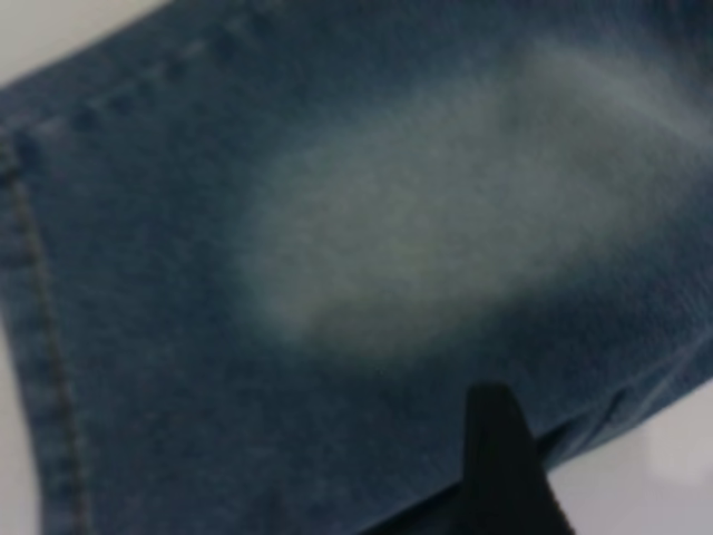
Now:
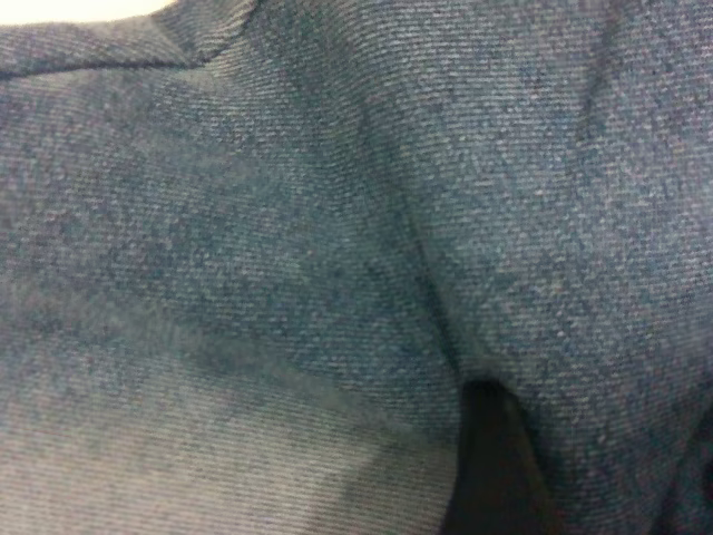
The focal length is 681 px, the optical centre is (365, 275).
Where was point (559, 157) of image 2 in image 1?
out of view
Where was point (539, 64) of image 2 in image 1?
out of view
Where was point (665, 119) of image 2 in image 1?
out of view
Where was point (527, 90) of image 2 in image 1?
out of view
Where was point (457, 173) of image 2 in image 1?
out of view
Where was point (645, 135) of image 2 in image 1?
out of view
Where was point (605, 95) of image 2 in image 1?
out of view
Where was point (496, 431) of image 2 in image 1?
on the gripper
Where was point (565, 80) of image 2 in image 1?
out of view
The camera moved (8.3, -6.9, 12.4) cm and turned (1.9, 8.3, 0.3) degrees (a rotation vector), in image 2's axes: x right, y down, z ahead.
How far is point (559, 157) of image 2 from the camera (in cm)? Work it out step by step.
Same point in image 1: out of view, so can't triangulate
Depth by eye ≈ 10.8 cm
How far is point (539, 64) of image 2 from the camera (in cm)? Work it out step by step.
Same point in image 1: out of view, so can't triangulate
Depth by eye ≈ 11.1 cm
